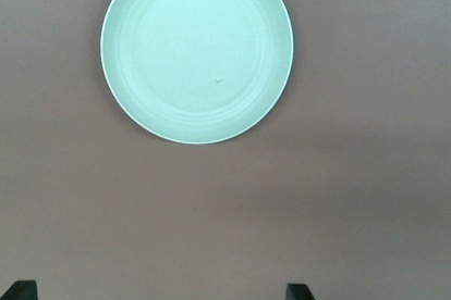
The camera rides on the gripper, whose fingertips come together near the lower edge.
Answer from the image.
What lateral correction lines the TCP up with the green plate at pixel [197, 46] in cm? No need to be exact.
2 centimeters to the right
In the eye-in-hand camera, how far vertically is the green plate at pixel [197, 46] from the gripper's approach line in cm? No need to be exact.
13 centimeters up
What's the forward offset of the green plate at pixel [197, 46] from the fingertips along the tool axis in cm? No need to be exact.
approx. 36 centimeters
